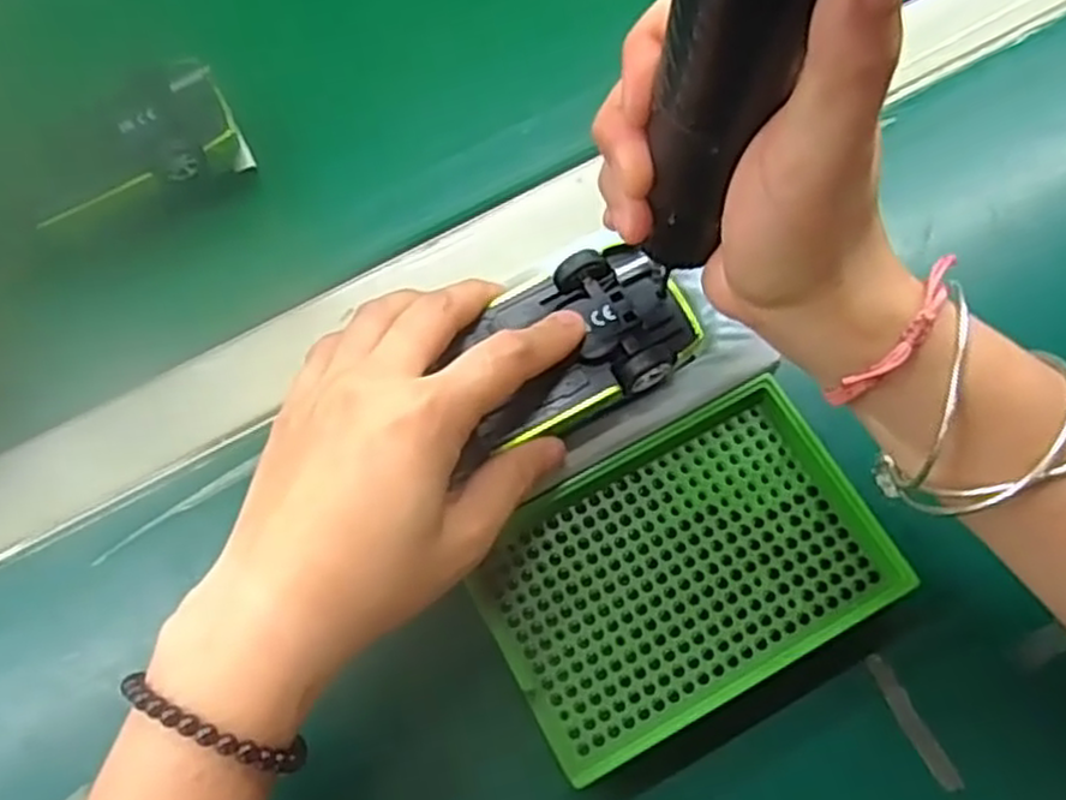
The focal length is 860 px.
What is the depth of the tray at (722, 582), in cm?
31.1
